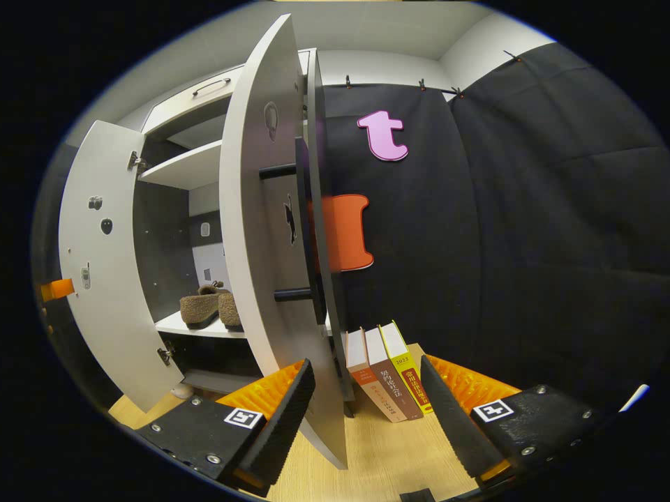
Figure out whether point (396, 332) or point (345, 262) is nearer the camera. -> point (396, 332)
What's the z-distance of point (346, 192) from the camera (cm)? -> 88.0 cm
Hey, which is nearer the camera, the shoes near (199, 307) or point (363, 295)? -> the shoes near (199, 307)
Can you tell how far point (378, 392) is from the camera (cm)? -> 38.0 cm
